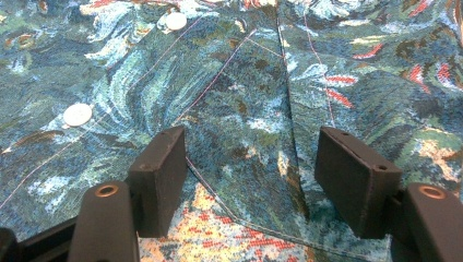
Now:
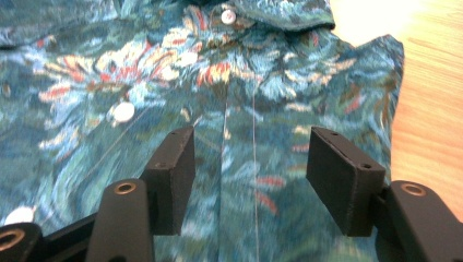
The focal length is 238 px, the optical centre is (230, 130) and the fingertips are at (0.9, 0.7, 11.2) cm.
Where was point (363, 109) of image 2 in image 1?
[432, 8]
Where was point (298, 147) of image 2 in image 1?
[360, 56]
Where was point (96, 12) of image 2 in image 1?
out of view
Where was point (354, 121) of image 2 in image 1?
[422, 21]
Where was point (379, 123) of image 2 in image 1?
[452, 18]
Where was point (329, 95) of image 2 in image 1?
[388, 7]
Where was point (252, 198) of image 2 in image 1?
[324, 93]
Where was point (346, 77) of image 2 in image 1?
out of view
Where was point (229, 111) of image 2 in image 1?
[283, 27]
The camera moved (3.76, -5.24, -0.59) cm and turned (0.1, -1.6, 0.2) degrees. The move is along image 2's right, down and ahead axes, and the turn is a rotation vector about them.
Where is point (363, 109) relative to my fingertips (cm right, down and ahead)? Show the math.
Same point in image 1: (432, 8)
Lens distortion: small
Corrected for the turn = (432, 8) rotated by (-0.1, 1.6, -0.2) degrees = (443, 5)
Parallax in y = 5 - 109 = -104 px
Pixels from centre = 5 - 130 = -125 px
Depth = (focal length × move down - pixels from centre × move ahead) / parallax = (238 × (-5.24) - (-125) × (-0.59)) / (-104) = (-1247.12 - 73.75) / (-104) = -1320.87 / (-104) = 12.7 cm
Right of the camera = (x - centre x) × depth / focal length = (363 - 230) × 12.7 / 238 = 7.1 cm
Down from the camera = (y - centre y) × depth / focal length = (109 - 130) × 12.7 / 238 = -1.1 cm
From the fingertips = (right, down, depth) - fingertips = (7.1, -1.1, 12.7) - (0.9, 0.7, 11.2) = (6.2, -1.8, 1.5) cm
If I closed now, would that point be between the fingertips? no
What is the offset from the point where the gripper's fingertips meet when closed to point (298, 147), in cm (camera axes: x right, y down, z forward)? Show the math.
Same point in image 1: (360, 56)
Lens distortion: small
Corrected for the turn = (360, 56) rotated by (-0.1, 1.6, -0.2) degrees = (368, 55)
Parallax in y = 55 - 147 = -92 px
Pixels from centre = 55 - 130 = -75 px
Depth = (focal length × move down - pixels from centre × move ahead) / parallax = (238 × (-5.24) - (-75) × (-0.59)) / (-92) = (-1247.12 - 44.25) / (-92) = -1291.37 / (-92) = 14.0 cm
Right of the camera = (x - centre x) × depth / focal length = (298 - 230) × 14.0 / 238 = 4.0 cm
Down from the camera = (y - centre y) × depth / focal length = (147 - 130) × 14.0 / 238 = 1.0 cm
From the fingertips = (right, down, depth) - fingertips = (4.0, 1.0, 14.0) - (0.9, 0.7, 11.2) = (3.1, 0.3, 2.8) cm
If I closed now, would that point be between the fingertips? no
